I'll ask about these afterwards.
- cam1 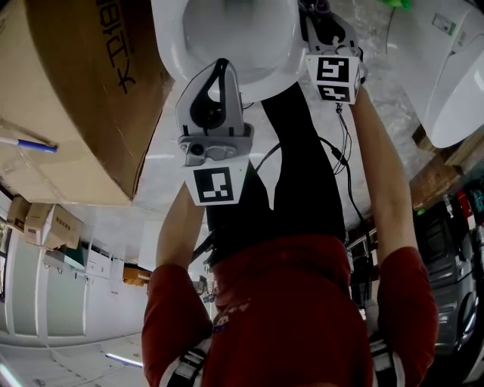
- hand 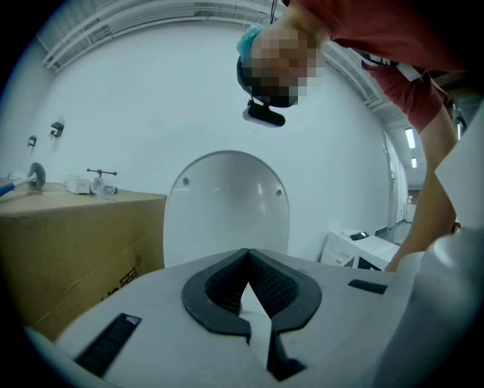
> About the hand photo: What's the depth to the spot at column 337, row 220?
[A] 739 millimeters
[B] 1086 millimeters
A
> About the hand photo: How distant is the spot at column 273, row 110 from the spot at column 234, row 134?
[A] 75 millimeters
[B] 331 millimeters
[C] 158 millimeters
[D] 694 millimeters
B
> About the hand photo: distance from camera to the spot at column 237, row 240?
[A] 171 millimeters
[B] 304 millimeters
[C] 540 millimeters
B
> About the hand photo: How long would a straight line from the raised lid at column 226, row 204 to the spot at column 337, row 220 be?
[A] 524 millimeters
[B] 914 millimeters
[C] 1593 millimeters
B
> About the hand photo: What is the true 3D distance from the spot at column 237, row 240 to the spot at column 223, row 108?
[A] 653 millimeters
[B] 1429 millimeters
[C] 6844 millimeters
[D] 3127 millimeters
A
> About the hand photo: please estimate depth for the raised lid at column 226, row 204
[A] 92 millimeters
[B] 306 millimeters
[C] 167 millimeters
B
